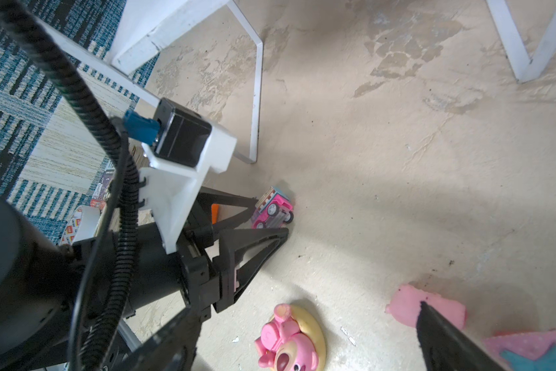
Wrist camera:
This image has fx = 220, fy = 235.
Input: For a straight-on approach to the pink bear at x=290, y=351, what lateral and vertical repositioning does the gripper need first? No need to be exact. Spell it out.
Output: Left by zero inches and down by four inches.
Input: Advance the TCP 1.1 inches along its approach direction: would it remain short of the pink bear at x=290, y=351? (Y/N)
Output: Y.
